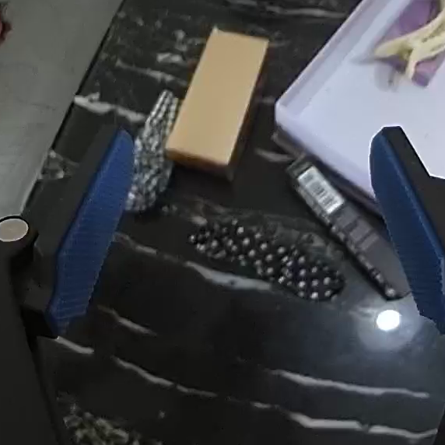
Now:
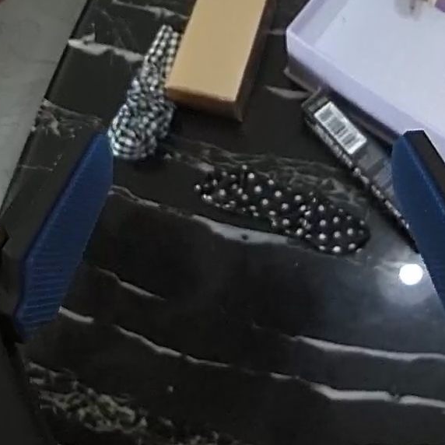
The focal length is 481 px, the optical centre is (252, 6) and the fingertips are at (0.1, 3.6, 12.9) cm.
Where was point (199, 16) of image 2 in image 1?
[197, 83]
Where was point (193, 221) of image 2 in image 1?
[186, 267]
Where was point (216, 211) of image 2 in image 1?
[208, 259]
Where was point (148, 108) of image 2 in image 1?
[150, 166]
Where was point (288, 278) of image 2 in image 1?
[270, 320]
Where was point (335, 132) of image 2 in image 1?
[316, 194]
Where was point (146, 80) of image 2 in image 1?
[148, 140]
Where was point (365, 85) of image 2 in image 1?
[344, 153]
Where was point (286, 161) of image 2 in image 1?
[272, 216]
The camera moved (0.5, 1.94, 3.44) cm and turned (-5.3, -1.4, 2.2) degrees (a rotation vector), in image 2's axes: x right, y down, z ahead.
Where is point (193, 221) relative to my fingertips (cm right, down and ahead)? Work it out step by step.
Same point in image 1: (186, 267)
Lens distortion: too large to triangulate
Depth by eye ≈ 26.8 cm
Right of the camera ≈ -3.6 cm
Down from the camera ≈ 12.9 cm
From the fingertips = (right, down, depth) - fingertips = (-3.6, 12.9, 26.8) - (0.1, 3.6, 12.9) = (-3.7, 9.3, 13.9) cm
Would the fingertips close on that exact spot? no
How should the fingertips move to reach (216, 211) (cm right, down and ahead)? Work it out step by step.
Same point in image 1: (208, 259)
Lens distortion: too large to triangulate
Depth by eye ≈ 27.0 cm
Right of the camera ≈ -2.2 cm
Down from the camera ≈ 12.3 cm
From the fingertips = (right, down, depth) - fingertips = (-2.2, 12.3, 27.0) - (0.1, 3.6, 12.9) = (-2.3, 8.7, 14.1) cm
Would the fingertips close on that exact spot? no
